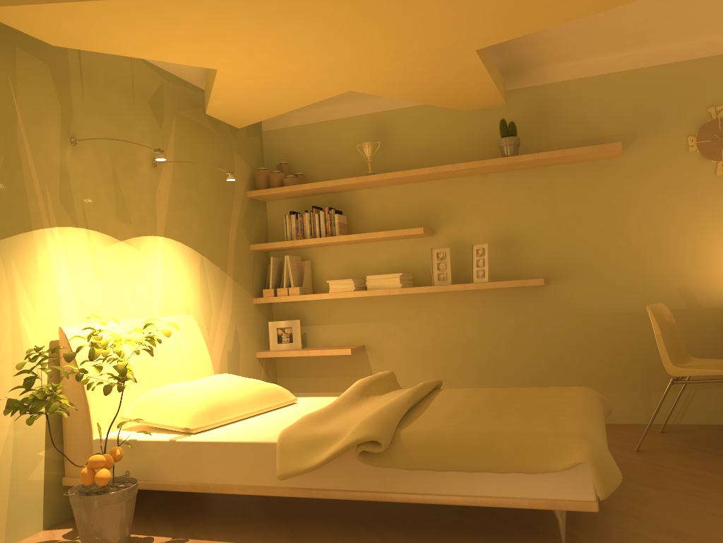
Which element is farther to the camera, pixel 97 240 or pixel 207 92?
pixel 207 92

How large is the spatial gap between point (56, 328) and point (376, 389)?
1.56 meters

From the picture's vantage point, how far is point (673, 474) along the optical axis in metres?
2.96

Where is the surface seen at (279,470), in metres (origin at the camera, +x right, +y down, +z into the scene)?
(-0.31, 0.76, 2.38)

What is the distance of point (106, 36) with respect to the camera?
2764 mm

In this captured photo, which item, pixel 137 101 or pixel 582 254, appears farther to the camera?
pixel 582 254

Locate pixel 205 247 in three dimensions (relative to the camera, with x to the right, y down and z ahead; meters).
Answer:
(-1.02, -0.16, 4.12)

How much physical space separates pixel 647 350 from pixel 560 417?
1.96 m

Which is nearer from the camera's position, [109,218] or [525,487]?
[525,487]

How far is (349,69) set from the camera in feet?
11.0

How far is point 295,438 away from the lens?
2.42 metres

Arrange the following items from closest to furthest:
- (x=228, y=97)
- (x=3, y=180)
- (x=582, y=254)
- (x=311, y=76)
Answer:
(x=3, y=180) < (x=311, y=76) < (x=228, y=97) < (x=582, y=254)

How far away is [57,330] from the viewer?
2.92 meters

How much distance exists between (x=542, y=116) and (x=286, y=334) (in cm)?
239

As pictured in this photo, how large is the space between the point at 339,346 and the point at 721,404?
2.56 metres

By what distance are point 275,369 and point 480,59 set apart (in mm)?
2792

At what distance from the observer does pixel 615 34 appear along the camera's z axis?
3.76 metres

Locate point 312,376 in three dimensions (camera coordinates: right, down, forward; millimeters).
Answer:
(-377, 807, 4816)

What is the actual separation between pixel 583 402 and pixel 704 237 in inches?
75.5

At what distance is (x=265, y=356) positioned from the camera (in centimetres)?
462

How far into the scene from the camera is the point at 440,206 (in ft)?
14.8

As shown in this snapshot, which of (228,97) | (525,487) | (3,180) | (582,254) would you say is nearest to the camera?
(525,487)

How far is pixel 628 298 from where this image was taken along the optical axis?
4.08 metres
